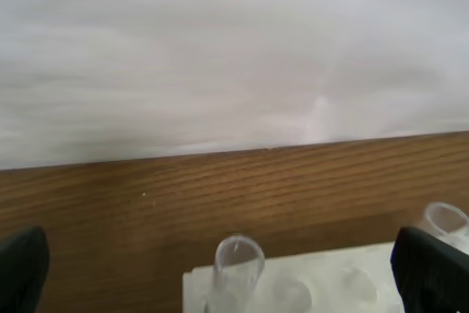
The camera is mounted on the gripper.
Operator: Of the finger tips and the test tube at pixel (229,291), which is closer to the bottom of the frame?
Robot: The test tube at pixel (229,291) is nearer the bottom of the frame than the finger tips.
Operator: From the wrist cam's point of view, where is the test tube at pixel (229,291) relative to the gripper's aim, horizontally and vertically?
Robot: Aligning the claw with the test tube at pixel (229,291) in the tool frame takes 0.1 inches to the right and 2.3 inches down.
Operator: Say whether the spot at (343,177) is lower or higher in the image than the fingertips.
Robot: The spot at (343,177) is higher in the image.
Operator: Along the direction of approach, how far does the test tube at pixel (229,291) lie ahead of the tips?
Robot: Depth-wise, along the approach, the test tube at pixel (229,291) lies in front of the fingers by 1.2 inches.
